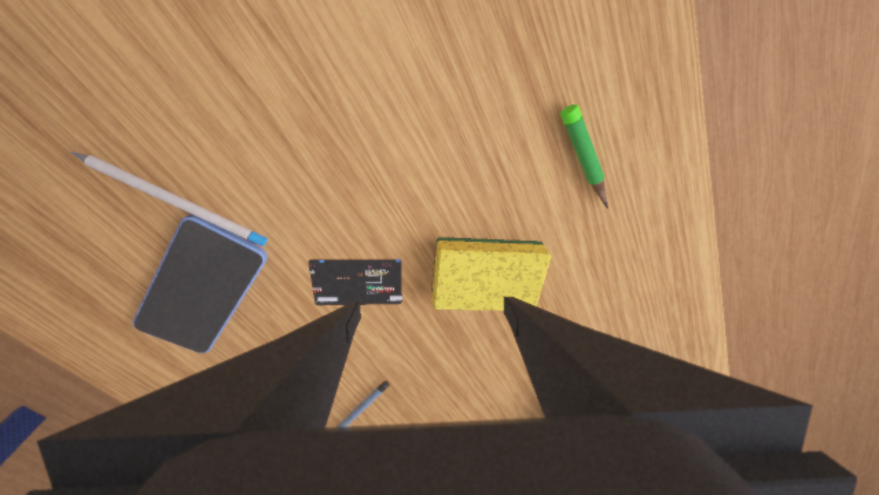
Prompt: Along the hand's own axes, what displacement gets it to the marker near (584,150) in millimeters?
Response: The fingertips need to go 123 millimeters right, 71 millimeters up and 143 millimeters forward.

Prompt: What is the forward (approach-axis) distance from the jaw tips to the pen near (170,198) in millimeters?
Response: The pen near (170,198): 144 millimeters.

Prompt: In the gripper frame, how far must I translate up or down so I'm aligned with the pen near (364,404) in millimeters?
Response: About 219 millimeters down.

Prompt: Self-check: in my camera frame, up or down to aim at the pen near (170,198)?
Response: Nudge it up.

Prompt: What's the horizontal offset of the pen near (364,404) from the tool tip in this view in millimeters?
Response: 79 millimeters left or so.

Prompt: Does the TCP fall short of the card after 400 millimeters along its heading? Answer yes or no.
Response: No.

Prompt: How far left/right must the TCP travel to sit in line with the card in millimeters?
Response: Something like 71 millimeters left.

